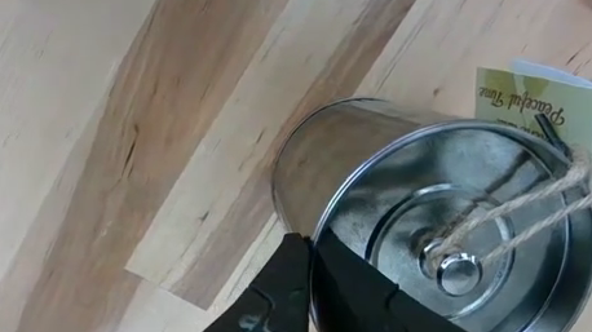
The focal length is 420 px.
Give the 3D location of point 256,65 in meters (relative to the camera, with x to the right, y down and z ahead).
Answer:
(-0.015, -0.038, 0.158)

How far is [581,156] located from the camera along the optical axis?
11.9 centimetres

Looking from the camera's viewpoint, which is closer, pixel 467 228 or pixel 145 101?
pixel 467 228

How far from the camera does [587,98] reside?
0.386 ft

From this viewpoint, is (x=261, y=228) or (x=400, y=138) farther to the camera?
(x=261, y=228)

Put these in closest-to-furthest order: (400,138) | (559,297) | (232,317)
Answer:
(232,317)
(400,138)
(559,297)

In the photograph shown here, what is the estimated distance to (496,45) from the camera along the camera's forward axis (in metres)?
0.168

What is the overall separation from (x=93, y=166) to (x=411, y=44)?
0.131 meters

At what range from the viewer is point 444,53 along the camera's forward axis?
16.6 cm

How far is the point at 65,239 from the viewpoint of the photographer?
16.5 cm

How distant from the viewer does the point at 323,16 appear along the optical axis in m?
0.157

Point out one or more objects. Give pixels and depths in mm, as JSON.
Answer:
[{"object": "paper tag", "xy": [535, 98], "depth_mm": 129}]

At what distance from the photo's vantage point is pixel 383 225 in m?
0.112

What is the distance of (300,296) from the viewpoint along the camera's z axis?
2.79 inches

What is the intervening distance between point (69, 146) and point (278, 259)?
11.2 cm

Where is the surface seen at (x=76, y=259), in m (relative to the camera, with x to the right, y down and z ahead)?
(-0.092, 0.039, 0.167)

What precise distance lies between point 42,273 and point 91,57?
9.2 centimetres

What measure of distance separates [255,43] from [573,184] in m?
0.110
